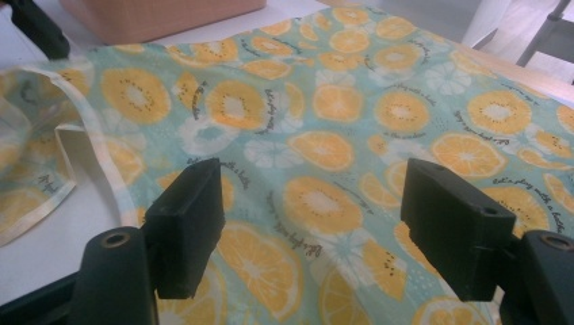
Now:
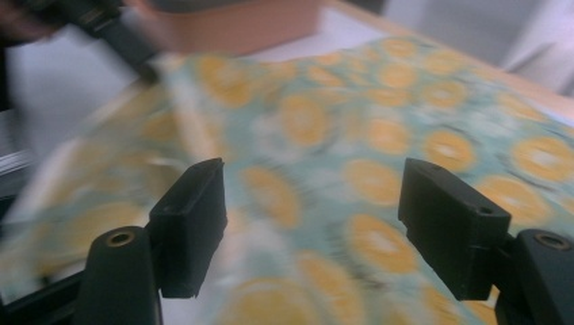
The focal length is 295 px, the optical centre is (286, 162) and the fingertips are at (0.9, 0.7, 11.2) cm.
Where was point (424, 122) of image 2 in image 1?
[378, 84]
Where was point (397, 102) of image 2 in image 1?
[350, 65]
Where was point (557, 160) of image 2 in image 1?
[511, 113]
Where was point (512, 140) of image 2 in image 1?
[467, 96]
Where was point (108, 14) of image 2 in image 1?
out of view
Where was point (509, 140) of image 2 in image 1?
[464, 96]
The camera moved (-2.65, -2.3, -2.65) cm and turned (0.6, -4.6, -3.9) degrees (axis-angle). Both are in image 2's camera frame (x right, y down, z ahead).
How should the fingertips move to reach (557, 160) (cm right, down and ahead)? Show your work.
Same point in image 1: (511, 113)
Lens distortion: small
Corrected for the turn = (511, 113) rotated by (-0.6, 4.6, 3.9) degrees = (554, 130)
Shift in y = 130 − 160 = -30 px
Pixels from centre = 130 − 162 = -32 px
Depth = (focal length × move down − pixels from centre × move ahead) ÷ shift = (295 × (-2.3) − (-32) × (-2.65)) ÷ (-30) = (-678.5 − 84.8) ÷ (-30) = -763.3 ÷ (-30) = 25.4 cm
Right of the camera ≈ 23.5 cm
Down from the camera ≈ -0.1 cm
From the fingertips = (right, down, depth) − fingertips = (23.5, -0.1, 25.4) − (0.9, 0.7, 11.2) = (22.6, -0.8, 14.2) cm
Would closing now pinch that exact spot? no
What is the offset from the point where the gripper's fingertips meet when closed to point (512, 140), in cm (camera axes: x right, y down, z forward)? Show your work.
Same point in image 1: (467, 96)
Lens distortion: small
Corrected for the turn = (467, 96) rotated by (-0.6, 4.6, 3.9) degrees = (505, 110)
Shift in y = 110 − 140 = -30 px
Pixels from centre = 110 − 162 = -52 px
Depth = (focal length × move down − pixels from centre × move ahead) ÷ shift = (295 × (-2.3) − (-52) × (-2.65)) ÷ (-30) = (-678.5 − 137.8) ÷ (-30) = -816.3 ÷ (-30) = 27.2 cm
Right of the camera ≈ 21.0 cm
Down from the camera ≈ -2.0 cm
From the fingertips = (right, down, depth) − fingertips = (21.0, -2.0, 27.2) − (0.9, 0.7, 11.2) = (20.1, -2.7, 16.0) cm
Would closing now pinch that exact spot? no
